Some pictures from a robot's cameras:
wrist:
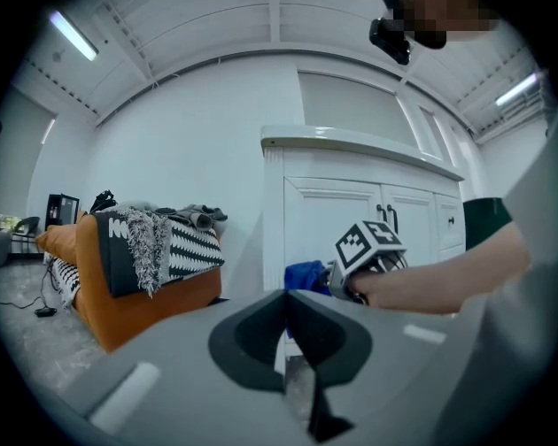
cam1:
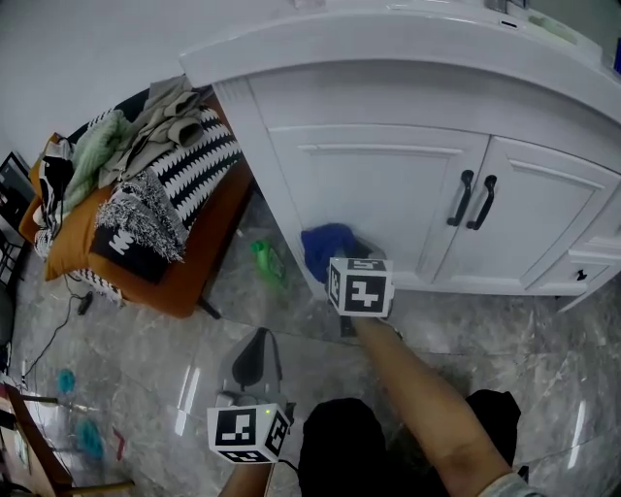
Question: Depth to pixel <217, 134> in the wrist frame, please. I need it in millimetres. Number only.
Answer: 875

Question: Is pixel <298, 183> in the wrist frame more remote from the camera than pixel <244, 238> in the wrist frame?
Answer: no

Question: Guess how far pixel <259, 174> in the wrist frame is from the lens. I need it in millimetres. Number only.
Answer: 819

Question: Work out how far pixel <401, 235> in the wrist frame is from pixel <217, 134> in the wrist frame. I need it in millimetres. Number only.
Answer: 1250

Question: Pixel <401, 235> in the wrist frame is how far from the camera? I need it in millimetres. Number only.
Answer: 316

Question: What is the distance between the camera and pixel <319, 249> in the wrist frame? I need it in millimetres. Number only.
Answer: 314

